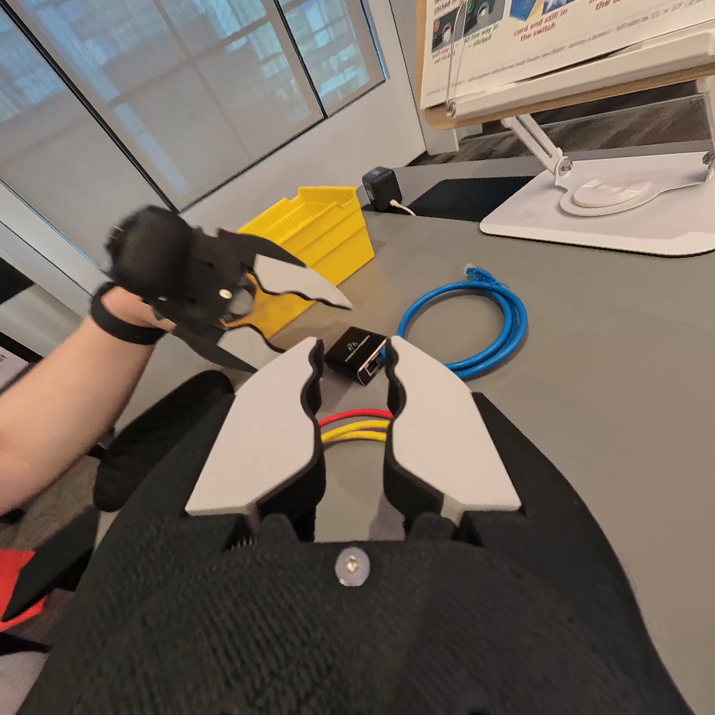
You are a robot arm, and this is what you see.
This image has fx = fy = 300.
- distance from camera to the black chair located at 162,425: 362mm
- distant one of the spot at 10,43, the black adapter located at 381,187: the spot at 10,43
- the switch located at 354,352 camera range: 301mm
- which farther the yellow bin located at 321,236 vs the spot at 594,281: the yellow bin located at 321,236
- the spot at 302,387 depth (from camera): 97mm
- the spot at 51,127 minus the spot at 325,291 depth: 1652mm
